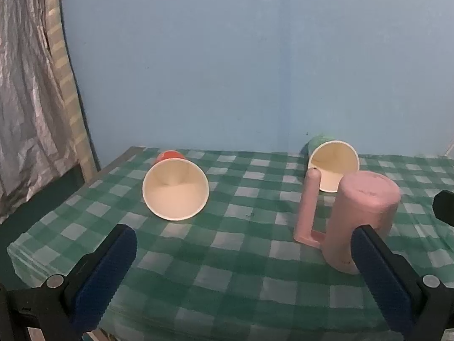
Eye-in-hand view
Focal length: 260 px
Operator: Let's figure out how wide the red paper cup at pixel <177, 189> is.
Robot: The width across the red paper cup at pixel <177, 189> works out to 9 cm.
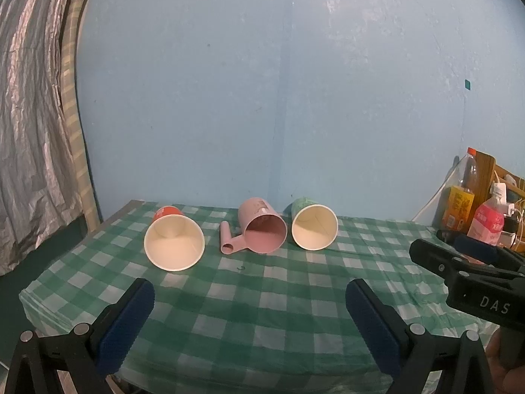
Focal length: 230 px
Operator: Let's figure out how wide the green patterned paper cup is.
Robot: The width across the green patterned paper cup works out to 9 cm.
